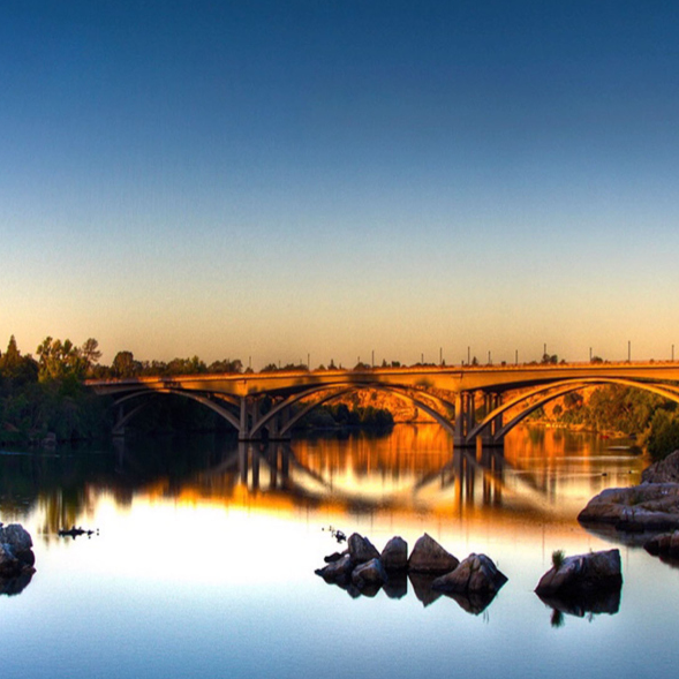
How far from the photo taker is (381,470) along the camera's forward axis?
70.8m

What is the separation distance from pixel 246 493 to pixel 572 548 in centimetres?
2492

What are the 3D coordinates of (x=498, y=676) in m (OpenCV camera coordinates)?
(2.88, 6.09, 17.90)

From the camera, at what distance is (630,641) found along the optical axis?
20676 millimetres

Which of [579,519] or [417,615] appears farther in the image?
[579,519]

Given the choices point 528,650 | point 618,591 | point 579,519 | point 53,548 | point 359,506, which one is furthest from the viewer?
point 359,506

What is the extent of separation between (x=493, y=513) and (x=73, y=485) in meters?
25.7

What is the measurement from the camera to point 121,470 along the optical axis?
232 ft

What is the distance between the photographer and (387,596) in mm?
24680

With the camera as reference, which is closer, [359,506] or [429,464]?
[359,506]

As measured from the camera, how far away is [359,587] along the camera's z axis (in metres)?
25.7

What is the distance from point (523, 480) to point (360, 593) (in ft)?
118

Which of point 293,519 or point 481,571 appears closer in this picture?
point 481,571

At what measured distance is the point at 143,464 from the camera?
3115 inches

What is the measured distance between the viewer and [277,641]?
66.8 feet

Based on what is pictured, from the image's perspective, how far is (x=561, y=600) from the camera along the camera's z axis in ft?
80.9

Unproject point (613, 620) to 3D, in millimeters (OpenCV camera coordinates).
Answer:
(6248, 6413, 22531)

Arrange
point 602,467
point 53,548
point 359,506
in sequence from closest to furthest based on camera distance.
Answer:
1. point 53,548
2. point 359,506
3. point 602,467

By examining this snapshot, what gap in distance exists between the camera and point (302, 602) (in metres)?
24.2

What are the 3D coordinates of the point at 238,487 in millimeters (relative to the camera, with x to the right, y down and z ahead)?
(-5892, 8619, 58102)

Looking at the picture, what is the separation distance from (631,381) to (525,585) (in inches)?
1779

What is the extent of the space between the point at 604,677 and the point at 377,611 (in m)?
6.31

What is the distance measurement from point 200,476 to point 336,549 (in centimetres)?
3511
